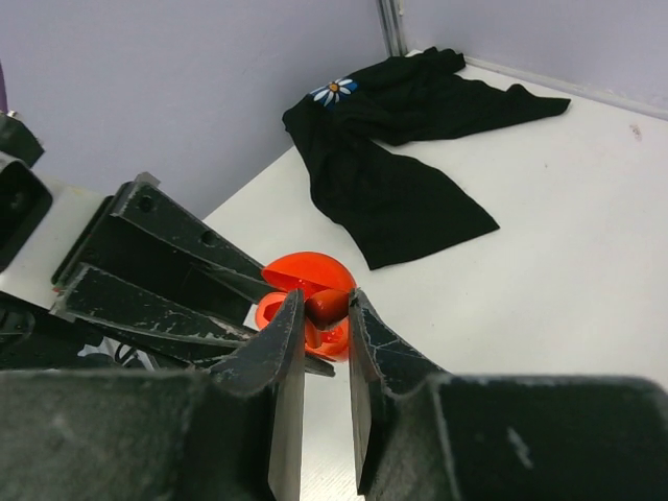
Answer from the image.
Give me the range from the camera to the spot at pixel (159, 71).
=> 61.0 cm
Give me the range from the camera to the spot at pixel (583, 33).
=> 55.9 cm
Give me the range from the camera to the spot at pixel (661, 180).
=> 50.0 cm
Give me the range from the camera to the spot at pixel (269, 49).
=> 69.6 cm
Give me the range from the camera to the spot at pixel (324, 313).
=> 13.5 cm
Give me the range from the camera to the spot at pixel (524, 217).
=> 52.9 cm
